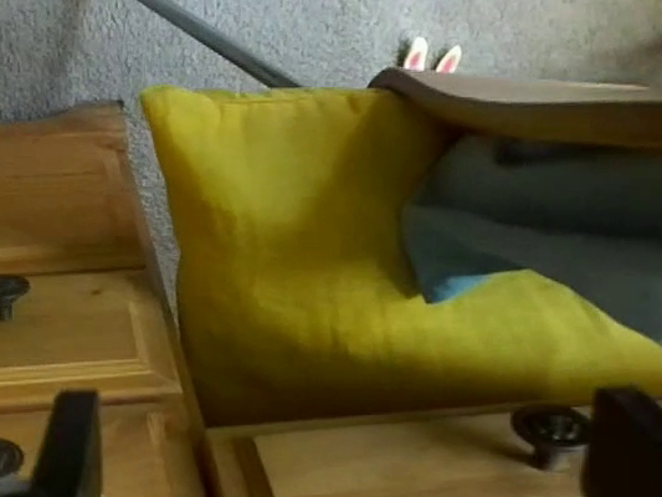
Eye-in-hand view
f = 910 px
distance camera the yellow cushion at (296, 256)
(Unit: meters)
0.478 m
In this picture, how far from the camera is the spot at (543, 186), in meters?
0.387 m
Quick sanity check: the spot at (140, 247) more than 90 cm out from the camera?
no
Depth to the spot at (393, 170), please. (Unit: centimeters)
49.8 cm
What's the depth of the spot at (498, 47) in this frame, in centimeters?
100.4 cm
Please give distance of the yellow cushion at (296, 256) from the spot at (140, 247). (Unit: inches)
5.2 in
